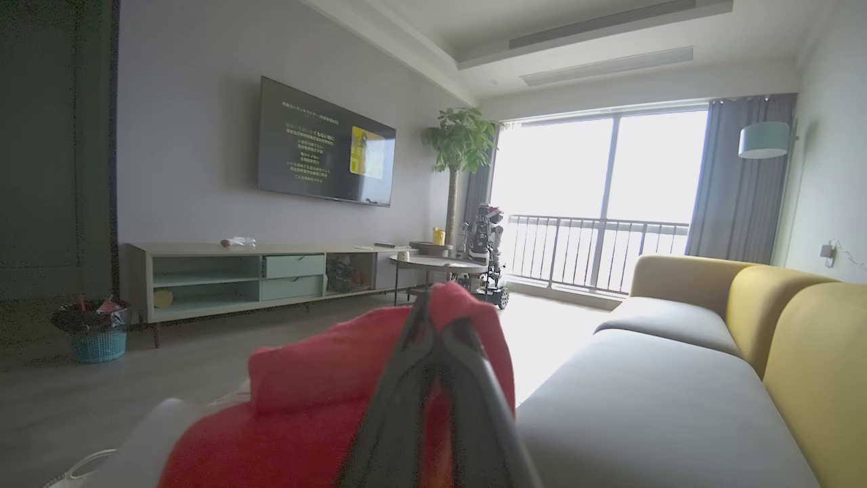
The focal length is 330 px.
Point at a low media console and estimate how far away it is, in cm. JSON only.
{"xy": [257, 271], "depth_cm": 203.0}
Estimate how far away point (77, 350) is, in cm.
142.0
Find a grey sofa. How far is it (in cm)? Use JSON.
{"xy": [650, 393], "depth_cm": 82.7}
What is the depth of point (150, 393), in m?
1.284
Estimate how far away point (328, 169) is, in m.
2.652
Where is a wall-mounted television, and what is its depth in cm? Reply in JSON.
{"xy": [325, 143], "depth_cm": 259.7}
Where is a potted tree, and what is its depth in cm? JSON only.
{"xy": [460, 145], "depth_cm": 350.8}
